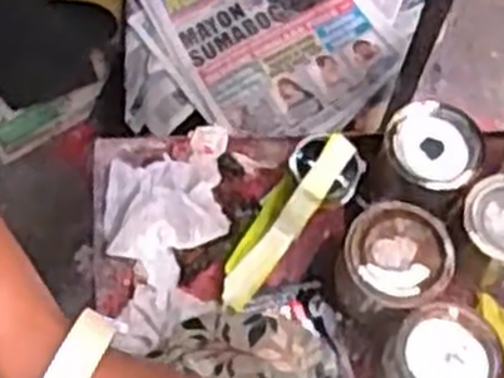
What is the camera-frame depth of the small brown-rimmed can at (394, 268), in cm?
69.4
